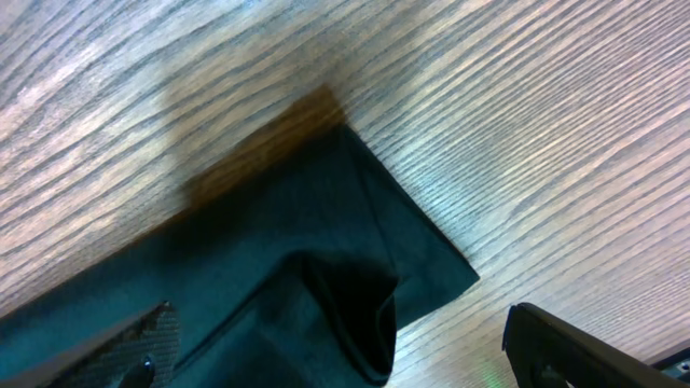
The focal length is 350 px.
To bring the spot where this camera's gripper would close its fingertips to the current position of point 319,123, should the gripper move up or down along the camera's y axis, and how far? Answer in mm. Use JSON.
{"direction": "up", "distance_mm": 64}

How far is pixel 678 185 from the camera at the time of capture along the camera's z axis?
187mm

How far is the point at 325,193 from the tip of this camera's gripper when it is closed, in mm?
71

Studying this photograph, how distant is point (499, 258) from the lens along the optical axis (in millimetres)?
193

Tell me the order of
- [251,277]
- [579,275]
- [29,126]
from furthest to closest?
[579,275] → [251,277] → [29,126]

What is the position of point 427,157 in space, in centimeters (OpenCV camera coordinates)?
(3.9, -1.6, 16.0)

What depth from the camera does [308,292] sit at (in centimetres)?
17.9

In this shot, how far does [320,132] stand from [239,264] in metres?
0.07

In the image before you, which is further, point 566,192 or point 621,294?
point 621,294

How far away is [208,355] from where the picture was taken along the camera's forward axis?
0.19 metres

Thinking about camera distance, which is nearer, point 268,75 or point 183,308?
point 268,75

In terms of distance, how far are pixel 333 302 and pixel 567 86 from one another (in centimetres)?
15.2

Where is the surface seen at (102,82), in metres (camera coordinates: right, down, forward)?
(-0.089, -0.041, 0.129)

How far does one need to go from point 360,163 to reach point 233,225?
0.06m

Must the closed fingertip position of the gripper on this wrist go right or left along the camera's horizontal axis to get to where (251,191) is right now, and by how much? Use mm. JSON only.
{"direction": "left", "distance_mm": 40}

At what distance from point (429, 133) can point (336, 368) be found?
14.3 centimetres

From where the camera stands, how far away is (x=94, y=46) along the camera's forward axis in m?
0.12

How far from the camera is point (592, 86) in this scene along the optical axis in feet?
0.51

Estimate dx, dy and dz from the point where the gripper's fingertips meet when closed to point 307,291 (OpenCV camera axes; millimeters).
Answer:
(-17, 16, 84)

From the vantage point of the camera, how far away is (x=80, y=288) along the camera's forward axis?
0.17 metres

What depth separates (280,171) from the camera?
0.15 meters

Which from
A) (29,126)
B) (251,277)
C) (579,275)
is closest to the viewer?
(29,126)

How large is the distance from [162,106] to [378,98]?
8.6cm

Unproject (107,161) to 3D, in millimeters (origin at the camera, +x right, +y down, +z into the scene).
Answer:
(-96, -13, 142)

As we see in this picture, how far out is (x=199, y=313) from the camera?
17.9 centimetres

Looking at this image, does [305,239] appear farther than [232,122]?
Yes

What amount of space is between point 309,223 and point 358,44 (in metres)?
0.08
